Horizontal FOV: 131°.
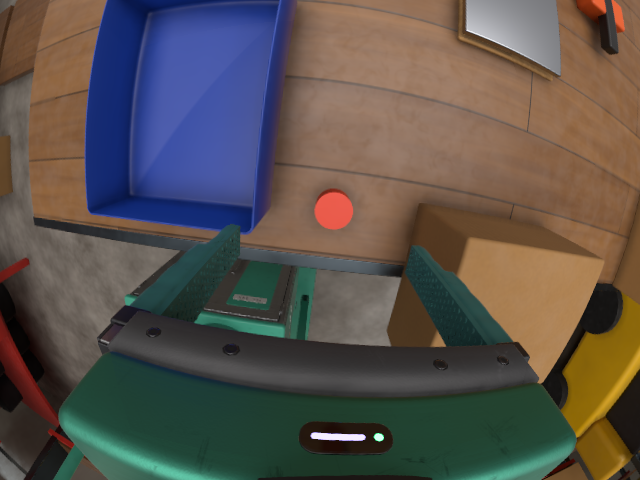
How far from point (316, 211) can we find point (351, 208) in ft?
0.17

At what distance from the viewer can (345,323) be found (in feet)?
4.83

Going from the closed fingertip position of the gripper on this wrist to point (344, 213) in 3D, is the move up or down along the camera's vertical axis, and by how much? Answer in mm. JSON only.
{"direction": "up", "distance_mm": 47}

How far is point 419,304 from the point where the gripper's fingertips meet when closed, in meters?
0.24

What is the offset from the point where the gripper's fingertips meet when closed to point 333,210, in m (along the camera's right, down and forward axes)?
(0.016, -0.051, 0.200)

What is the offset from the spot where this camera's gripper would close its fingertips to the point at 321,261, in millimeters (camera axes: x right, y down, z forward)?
(-2, 29, 268)

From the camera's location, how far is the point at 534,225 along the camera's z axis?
43.5cm

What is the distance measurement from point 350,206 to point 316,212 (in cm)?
5.1

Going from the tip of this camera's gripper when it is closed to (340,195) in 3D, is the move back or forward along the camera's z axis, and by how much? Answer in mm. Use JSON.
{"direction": "forward", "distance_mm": 193}

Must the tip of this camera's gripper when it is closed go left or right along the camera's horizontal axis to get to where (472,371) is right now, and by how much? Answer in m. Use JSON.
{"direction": "right", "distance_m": 0.040}

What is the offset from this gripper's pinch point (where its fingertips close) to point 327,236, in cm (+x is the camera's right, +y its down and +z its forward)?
(0.8, -1.3, 25.4)

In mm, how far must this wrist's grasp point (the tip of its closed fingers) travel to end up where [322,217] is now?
208

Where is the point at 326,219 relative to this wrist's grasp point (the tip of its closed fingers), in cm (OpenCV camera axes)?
(0.6, -3.8, 20.5)

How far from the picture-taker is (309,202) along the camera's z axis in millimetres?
443

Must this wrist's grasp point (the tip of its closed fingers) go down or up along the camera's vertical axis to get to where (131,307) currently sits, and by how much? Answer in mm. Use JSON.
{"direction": "down", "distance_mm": 18}

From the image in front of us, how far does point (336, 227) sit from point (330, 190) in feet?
0.19

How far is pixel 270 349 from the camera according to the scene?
0.232 ft

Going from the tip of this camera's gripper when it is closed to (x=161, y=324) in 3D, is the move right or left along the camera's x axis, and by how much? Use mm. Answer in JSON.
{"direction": "left", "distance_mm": 51}

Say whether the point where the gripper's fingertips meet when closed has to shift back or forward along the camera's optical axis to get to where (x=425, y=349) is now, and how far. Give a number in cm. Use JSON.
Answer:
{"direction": "back", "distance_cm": 13.2}

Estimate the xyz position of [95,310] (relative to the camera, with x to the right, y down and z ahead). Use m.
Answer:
(-1.610, 0.506, 1.514)
